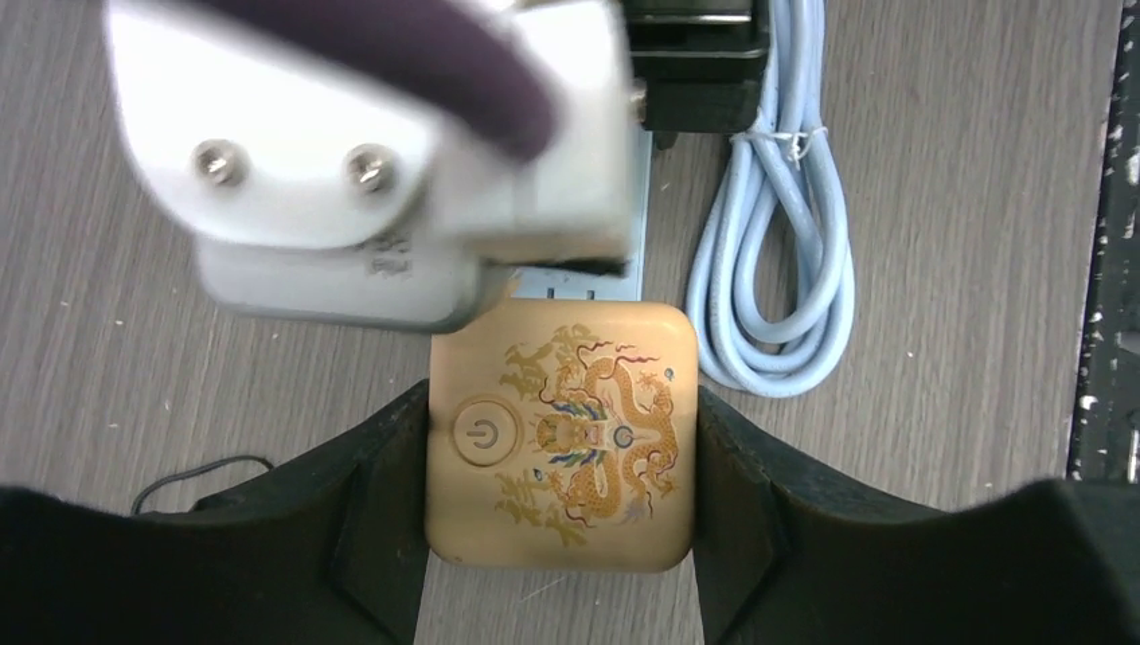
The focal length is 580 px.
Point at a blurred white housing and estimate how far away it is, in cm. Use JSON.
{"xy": [377, 161], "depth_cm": 6.3}
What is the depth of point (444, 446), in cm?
11.4
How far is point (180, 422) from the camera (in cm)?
23.6
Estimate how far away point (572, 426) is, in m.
0.11
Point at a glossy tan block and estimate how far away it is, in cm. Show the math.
Pixel: (565, 405)
Opposite edges: (558, 567), (566, 301)
Apparent size = sqrt((566 - 558)**2 + (567 - 301)**2) = 266 px
Real size ~ 5.2 cm
Depth = focal length * real size / apparent size = 580 * 5.2 / 266 = 11.3 cm
